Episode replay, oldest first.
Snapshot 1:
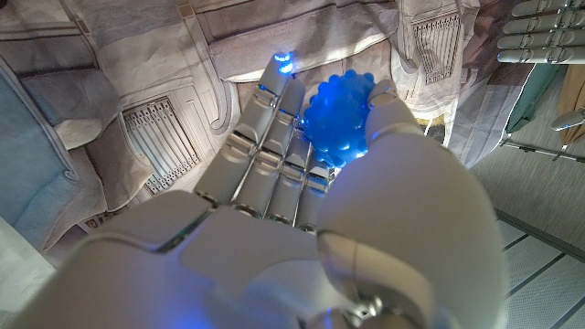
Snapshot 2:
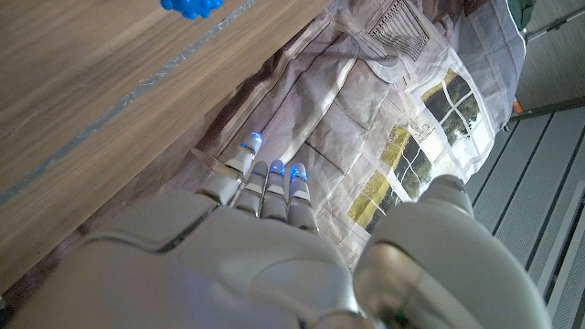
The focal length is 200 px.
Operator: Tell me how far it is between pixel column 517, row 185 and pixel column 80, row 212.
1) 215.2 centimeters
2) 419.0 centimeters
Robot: 1)
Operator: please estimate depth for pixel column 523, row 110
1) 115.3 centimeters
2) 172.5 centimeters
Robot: 2)
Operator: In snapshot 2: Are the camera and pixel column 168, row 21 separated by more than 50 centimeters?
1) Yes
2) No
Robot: 2)
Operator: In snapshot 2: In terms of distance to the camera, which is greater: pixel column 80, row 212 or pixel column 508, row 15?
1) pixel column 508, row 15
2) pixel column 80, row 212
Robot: 1)
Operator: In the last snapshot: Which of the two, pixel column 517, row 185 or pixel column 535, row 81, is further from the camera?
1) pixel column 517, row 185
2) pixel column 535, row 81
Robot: 2)
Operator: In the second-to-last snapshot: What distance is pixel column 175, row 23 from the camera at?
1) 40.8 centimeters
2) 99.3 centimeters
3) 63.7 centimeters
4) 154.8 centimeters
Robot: 1)
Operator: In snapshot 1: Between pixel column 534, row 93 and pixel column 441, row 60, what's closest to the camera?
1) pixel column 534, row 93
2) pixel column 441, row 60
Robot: 2)
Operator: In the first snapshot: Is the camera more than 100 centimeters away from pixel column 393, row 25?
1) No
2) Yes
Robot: 1)
